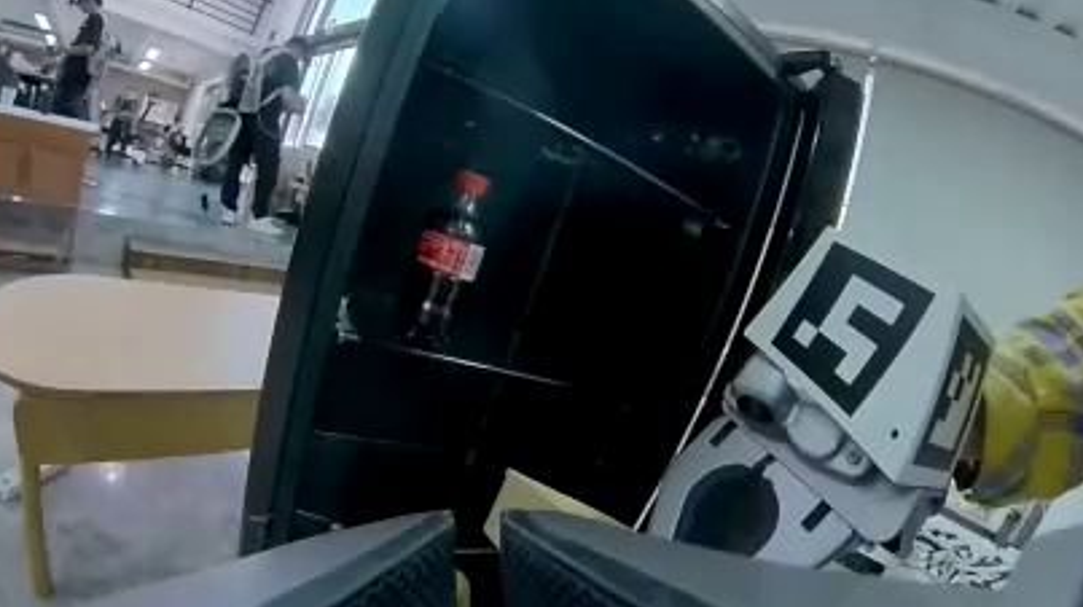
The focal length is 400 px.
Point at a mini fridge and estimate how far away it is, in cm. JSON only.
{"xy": [544, 49], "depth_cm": 28.8}
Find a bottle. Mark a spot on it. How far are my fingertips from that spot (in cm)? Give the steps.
Where the fingertips would meet: at (512, 500), depth ~ 11.0 cm
Bottle: at (447, 253), depth ~ 33.1 cm
Forward = object depth - fingertip depth = 33.1 - 11.0 = 22.1 cm
Right of the fingertips ~ -3.9 cm
Down from the fingertips ~ -10.3 cm
Straight-line distance = sqrt(forward**2 + right**2 + down**2) = sqrt(22.1**2 + (-3.9)**2 + (-10.3)**2) = 24.7 cm
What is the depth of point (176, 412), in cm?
49.5
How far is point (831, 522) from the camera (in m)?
0.124
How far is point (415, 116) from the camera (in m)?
0.305
